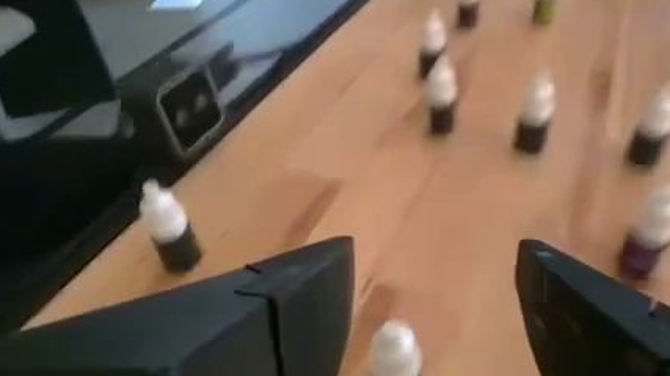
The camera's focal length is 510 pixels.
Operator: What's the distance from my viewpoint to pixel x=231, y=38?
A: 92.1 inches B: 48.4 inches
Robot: A
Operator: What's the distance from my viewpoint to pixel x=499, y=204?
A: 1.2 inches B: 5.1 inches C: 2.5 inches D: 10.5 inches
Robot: D
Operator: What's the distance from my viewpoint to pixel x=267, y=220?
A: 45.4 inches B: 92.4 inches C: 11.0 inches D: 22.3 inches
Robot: C
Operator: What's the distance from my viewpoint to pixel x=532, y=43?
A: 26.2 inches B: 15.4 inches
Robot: B
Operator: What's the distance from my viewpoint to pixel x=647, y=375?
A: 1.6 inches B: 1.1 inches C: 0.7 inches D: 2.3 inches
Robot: D
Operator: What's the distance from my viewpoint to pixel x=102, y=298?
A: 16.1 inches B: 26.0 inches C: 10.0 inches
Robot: C
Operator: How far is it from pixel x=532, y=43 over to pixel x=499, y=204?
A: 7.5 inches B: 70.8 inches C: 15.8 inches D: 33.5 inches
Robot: A
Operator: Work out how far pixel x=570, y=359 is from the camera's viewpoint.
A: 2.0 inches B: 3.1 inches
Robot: B
